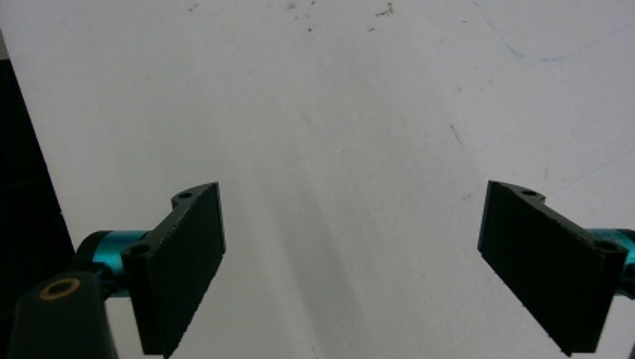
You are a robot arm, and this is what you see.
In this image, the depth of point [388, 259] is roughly 187 mm.
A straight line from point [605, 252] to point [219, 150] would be 183 mm long.
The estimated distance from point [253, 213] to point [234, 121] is 59 mm.
